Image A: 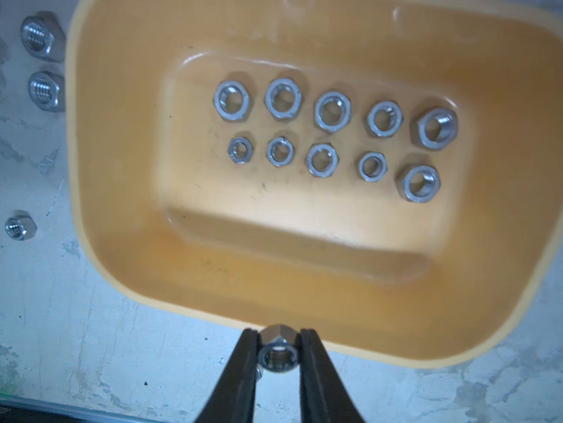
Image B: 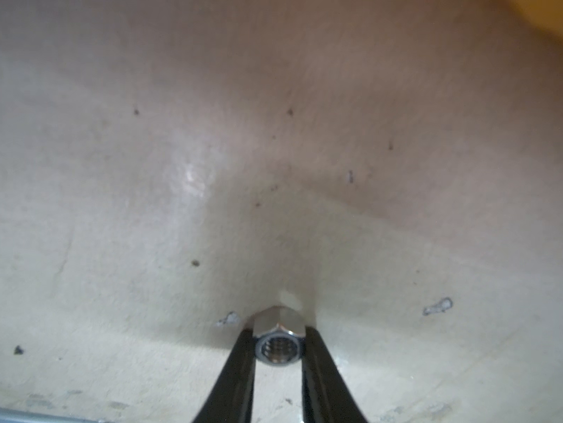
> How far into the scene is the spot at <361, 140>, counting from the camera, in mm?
66
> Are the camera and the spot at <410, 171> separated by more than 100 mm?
No.
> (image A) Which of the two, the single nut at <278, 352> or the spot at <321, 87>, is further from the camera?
spot at <321, 87>
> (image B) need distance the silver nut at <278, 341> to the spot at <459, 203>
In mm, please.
75
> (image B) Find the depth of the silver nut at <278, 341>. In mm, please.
88
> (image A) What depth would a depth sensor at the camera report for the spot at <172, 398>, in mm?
243
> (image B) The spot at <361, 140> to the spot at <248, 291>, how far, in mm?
60
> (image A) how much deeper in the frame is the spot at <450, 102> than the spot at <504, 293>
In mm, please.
27
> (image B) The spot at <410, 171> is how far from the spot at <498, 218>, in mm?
35
